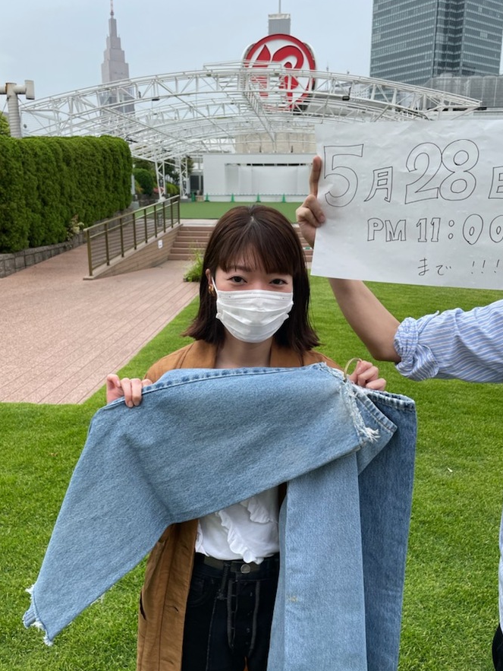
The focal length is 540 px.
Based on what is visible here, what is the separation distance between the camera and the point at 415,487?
345 centimetres

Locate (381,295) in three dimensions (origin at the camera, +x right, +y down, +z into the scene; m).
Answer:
(2.26, -0.70, 9.33)

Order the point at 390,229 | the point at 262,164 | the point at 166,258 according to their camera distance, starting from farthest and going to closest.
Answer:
the point at 262,164 > the point at 166,258 > the point at 390,229

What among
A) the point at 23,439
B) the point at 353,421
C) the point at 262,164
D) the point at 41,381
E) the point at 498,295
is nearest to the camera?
the point at 353,421

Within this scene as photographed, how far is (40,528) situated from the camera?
3.04 metres

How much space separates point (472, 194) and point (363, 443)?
66cm

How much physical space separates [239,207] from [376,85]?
2999 centimetres

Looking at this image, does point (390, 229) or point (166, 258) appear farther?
point (166, 258)

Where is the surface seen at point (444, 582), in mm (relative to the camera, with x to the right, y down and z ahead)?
(945, 1208, 2655)

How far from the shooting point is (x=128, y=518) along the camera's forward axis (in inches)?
47.0

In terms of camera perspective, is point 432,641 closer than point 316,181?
No

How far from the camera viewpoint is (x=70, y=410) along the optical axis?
15.6 ft

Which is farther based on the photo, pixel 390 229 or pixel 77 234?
pixel 77 234

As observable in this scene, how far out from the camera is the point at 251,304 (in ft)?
4.57

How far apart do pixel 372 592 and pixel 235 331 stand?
2.39 ft

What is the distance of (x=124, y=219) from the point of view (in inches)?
628

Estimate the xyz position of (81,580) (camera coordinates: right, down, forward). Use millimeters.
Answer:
(-373, 535, 1191)

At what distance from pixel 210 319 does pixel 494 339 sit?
2.44 ft

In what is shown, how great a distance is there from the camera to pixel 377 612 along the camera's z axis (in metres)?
1.32

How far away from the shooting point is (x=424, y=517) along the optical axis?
10.3 feet

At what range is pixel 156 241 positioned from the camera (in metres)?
14.6

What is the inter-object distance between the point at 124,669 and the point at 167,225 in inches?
593

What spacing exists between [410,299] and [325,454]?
8375mm
